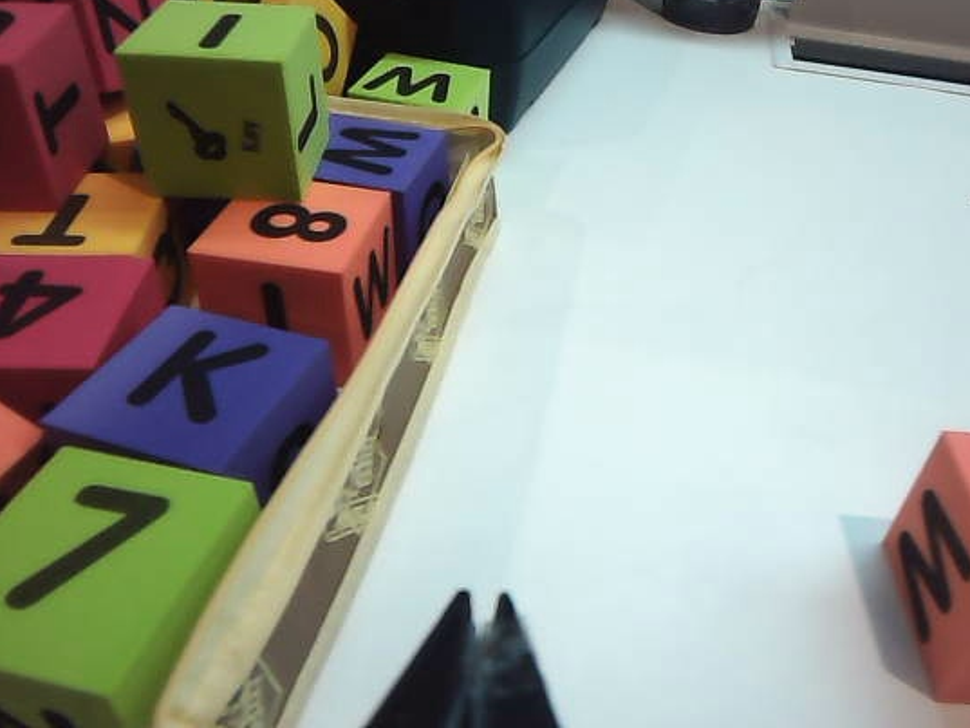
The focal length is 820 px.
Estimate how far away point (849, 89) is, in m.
0.548
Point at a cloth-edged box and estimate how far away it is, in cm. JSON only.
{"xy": [356, 459], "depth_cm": 21.2}
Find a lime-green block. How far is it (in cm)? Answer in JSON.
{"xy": [223, 98], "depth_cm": 25.7}
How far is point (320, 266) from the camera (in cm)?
25.2
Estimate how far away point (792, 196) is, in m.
0.428
